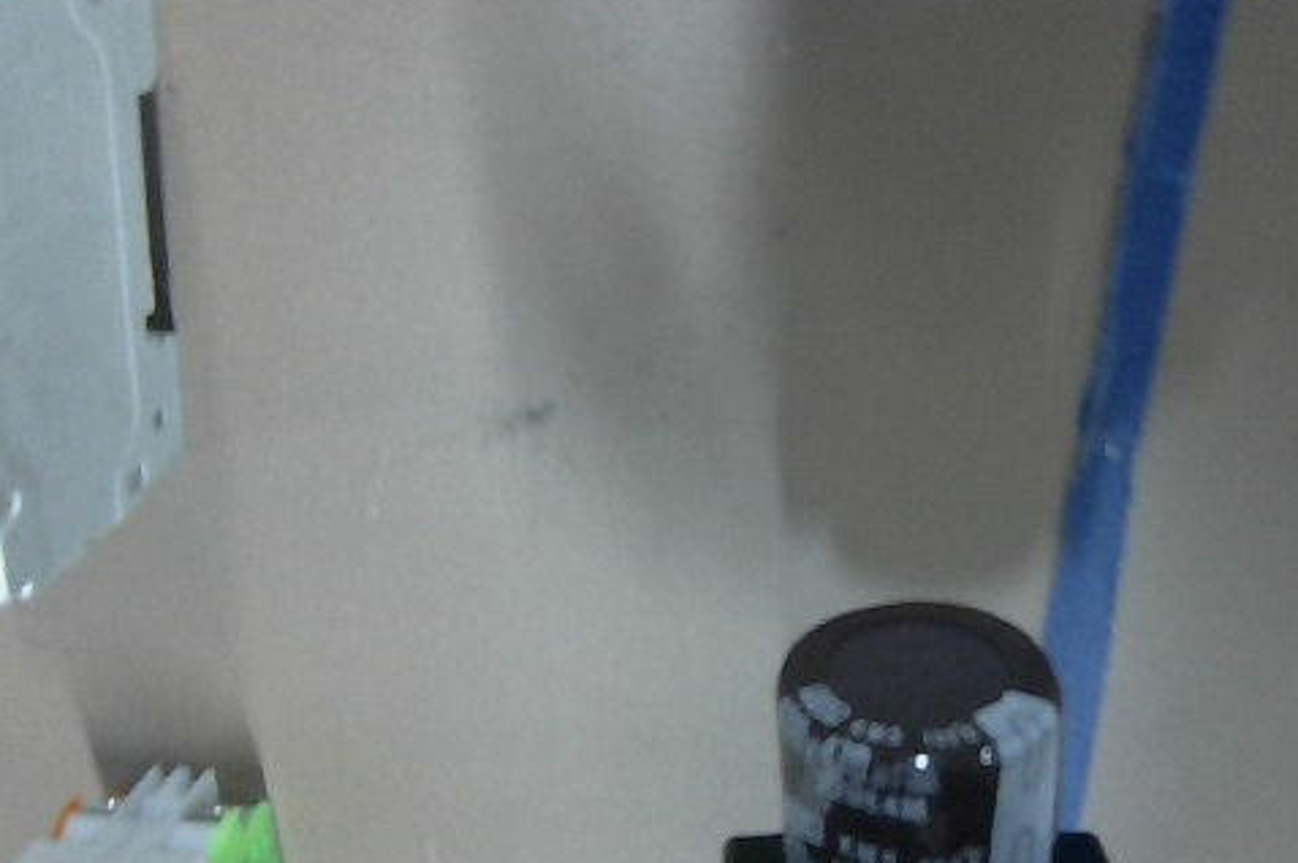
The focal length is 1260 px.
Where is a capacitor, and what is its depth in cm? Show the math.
Position in the image: (921, 723)
Endpoints: (786, 856), (1049, 856)
Span in the image = 1049 - 786 = 263 px
True span ≈ 2.8 cm
Depth = focal length * true span / span in the image = 1260 * 2.8 / 263 = 13.4 cm
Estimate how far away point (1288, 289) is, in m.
0.167
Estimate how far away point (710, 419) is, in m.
0.181
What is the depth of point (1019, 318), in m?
0.171
